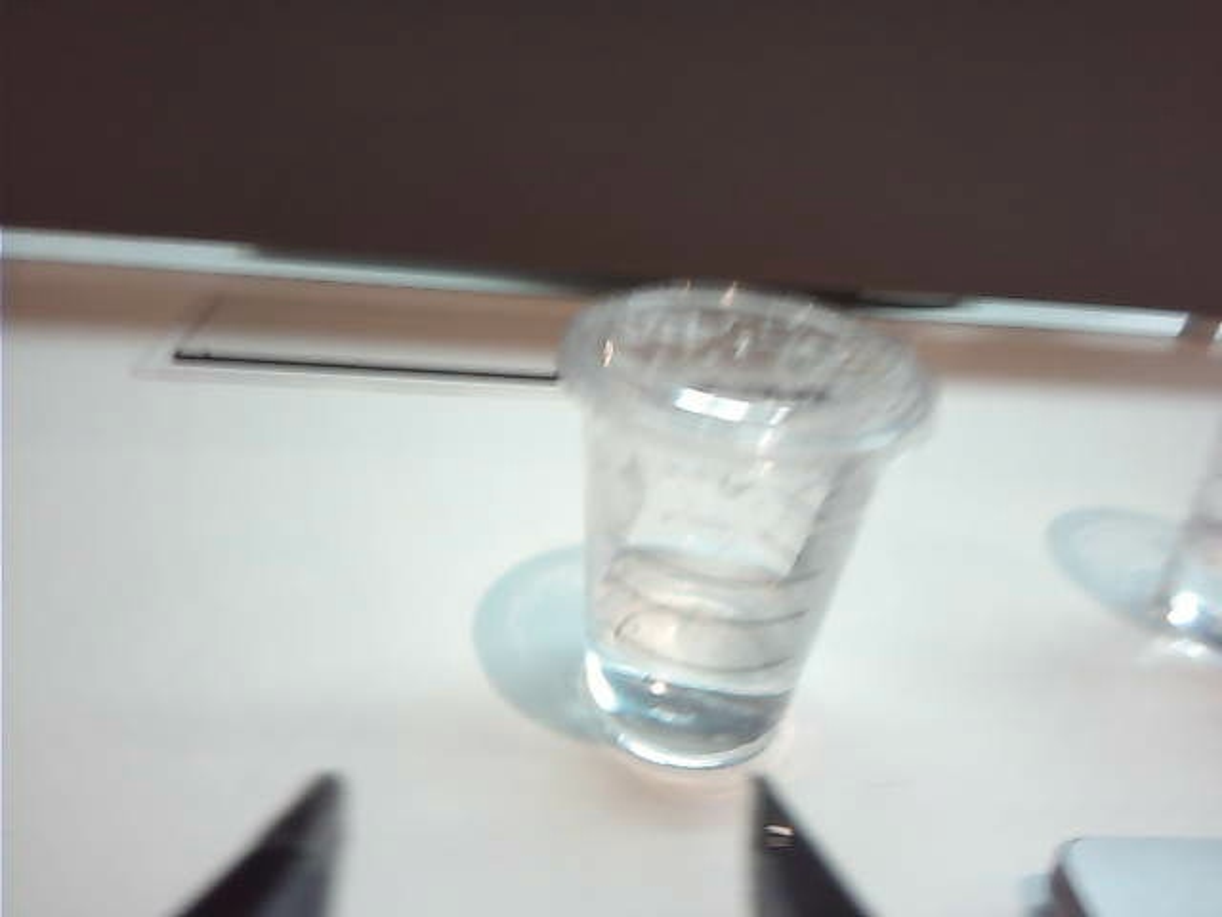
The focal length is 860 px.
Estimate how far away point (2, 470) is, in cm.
36.0
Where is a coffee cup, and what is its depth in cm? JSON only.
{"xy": [737, 518], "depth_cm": 20.8}
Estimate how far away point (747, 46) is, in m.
0.524
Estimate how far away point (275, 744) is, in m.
0.254
